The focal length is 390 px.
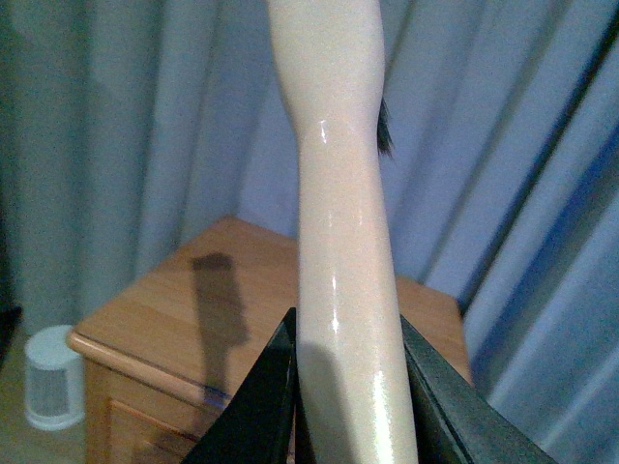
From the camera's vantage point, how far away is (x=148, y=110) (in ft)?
2.17

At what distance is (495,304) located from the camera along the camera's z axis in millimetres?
641

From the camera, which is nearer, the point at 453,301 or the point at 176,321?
the point at 176,321

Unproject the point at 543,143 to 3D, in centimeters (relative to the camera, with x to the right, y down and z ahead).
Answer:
(34.2, -13.7, 56.0)

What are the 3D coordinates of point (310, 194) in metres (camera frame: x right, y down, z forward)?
(0.000, -0.010, 0.094)

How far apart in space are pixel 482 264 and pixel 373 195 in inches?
25.04

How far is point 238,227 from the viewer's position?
0.78 m

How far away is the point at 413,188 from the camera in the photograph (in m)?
0.69

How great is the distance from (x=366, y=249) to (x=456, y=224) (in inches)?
23.89

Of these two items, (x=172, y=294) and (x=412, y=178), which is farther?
(x=412, y=178)

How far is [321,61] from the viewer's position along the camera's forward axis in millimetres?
105

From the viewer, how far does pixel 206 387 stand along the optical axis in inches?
16.55

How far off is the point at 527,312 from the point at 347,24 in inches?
25.53

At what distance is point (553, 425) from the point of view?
26.22 inches

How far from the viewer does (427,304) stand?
69.1 centimetres

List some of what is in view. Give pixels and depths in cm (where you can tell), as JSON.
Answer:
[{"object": "brush", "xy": [343, 222], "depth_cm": 8.8}, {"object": "wooden bedside table", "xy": [243, 291], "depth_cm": 58.4}, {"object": "small white canister", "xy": [53, 378]}]

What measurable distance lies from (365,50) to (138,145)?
661mm

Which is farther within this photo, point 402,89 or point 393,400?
point 402,89
